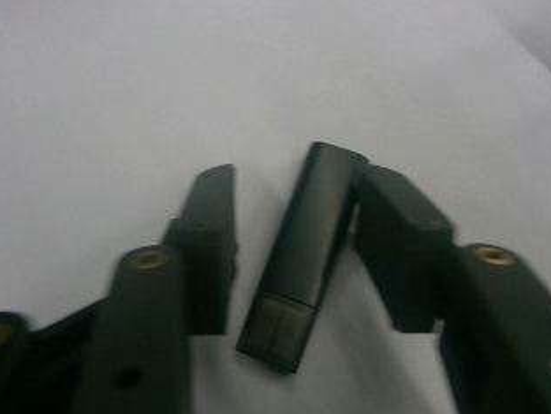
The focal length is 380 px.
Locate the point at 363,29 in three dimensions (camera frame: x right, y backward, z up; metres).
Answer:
(0.032, -0.139, 0.065)

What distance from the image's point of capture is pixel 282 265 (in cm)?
10.0

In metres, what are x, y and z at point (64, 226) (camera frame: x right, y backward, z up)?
(-0.061, -0.110, -0.006)

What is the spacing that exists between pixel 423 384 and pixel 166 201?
0.085 meters

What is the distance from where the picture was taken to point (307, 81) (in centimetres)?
13.0

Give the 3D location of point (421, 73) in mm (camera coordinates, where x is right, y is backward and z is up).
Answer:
(50, -132, 46)

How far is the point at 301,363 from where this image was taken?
0.097 metres

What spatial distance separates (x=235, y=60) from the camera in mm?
133

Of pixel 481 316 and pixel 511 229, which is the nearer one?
pixel 481 316

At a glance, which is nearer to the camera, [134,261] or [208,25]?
[134,261]

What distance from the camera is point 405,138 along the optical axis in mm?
122

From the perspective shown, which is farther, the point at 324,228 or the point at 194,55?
the point at 194,55

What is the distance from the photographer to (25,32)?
138mm

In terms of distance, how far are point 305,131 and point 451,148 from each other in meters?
0.046

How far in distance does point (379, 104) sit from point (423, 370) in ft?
0.266

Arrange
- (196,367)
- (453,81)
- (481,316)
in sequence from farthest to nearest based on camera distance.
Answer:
(453,81), (196,367), (481,316)

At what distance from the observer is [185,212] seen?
0.260 ft

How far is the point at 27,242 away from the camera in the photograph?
10.8cm

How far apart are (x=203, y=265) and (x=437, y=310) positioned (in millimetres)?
46

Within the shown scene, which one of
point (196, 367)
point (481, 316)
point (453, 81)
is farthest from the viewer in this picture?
point (453, 81)

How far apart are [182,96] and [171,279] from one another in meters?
0.081

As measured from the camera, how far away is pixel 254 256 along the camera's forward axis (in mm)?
107

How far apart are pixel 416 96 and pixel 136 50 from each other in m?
0.099
